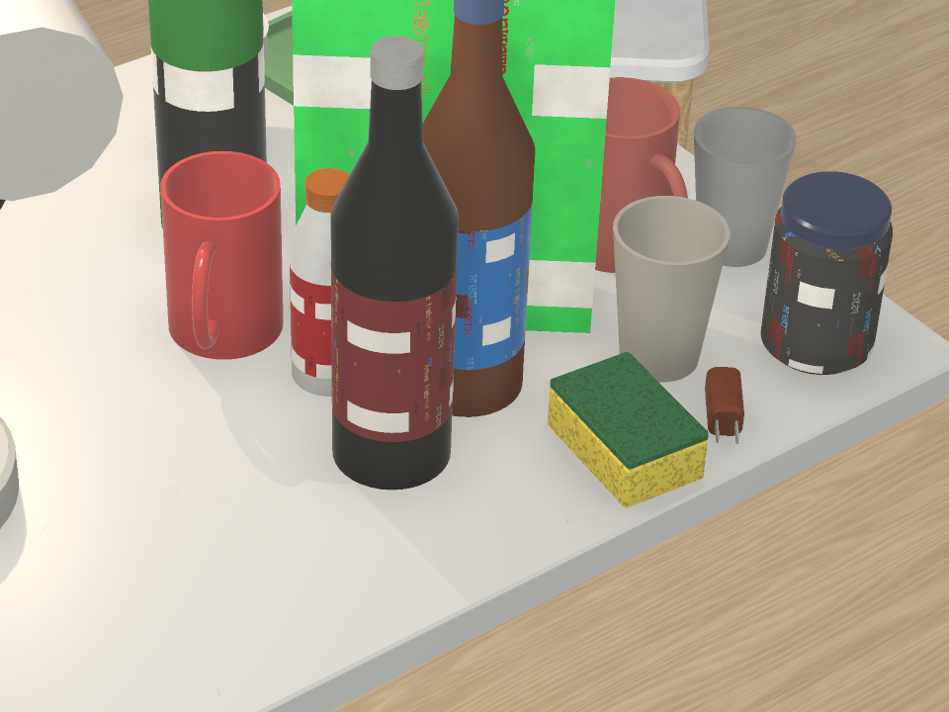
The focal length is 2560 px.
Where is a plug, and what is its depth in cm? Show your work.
Location: (724, 401)
Opposite edges: (722, 367), (727, 435)
Size in the image = sqrt((727 - 722)**2 + (435 - 367)**2) = 68 px
Real size ~ 4.7 cm
Distance = focal length * real size / size in the image = 2560 * 4.7 / 68 = 176.9 cm
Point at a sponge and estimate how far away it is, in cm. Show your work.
Location: (627, 429)
Opposite edges: (574, 371), (681, 486)
Size in the image = sqrt((681 - 574)**2 + (486 - 371)**2) = 157 px
Real size ~ 10.2 cm
Distance = focal length * real size / size in the image = 2560 * 10.2 / 157 = 166.3 cm
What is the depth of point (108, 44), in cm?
366.2
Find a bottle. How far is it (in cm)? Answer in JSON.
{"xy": [488, 208], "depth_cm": 156.3}
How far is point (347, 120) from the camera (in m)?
1.63
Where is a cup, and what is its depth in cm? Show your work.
Location: (670, 289)
Opposite edges: (671, 196), (671, 381)
Size in the image = 381 - 196 = 185 px
Real size ~ 12.3 cm
Distance = focal length * real size / size in the image = 2560 * 12.3 / 185 = 170.2 cm
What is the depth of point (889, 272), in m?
3.30
